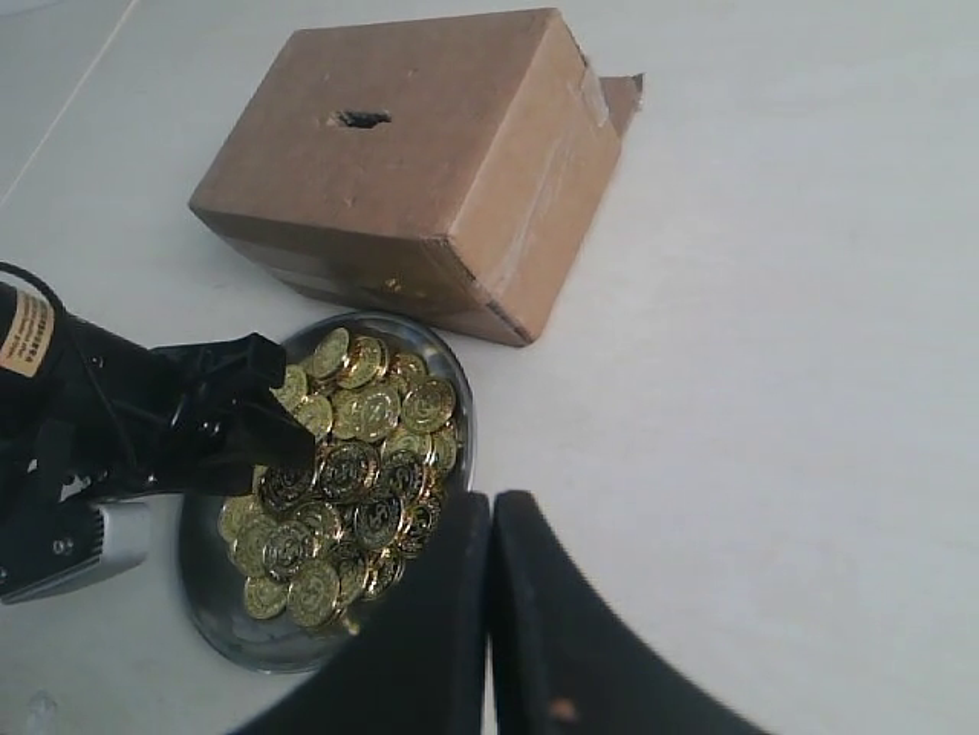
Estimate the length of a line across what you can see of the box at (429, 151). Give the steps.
True span ≈ 21.6 cm
Opposite edges: (264, 78), (590, 223)
Span in pixels = √((590 - 264)² + (223 - 78)²) = 357 px
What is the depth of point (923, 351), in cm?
31.9
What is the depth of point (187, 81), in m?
0.761
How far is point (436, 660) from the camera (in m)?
0.072
